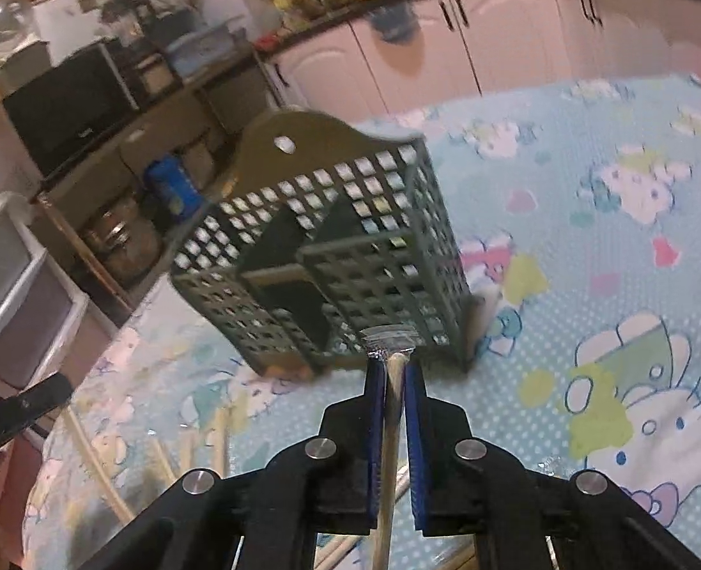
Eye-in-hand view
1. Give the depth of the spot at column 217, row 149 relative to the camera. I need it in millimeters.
Approx. 1626 millimeters
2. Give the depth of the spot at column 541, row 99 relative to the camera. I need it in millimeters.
Approx. 436 millimeters
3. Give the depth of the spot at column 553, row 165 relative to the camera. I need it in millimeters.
Approx. 328 millimeters
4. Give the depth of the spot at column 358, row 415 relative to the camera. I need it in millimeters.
Approx. 92 millimeters
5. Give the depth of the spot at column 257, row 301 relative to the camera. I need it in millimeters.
Approx. 234 millimeters
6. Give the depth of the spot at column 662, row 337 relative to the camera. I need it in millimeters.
Approx. 164 millimeters
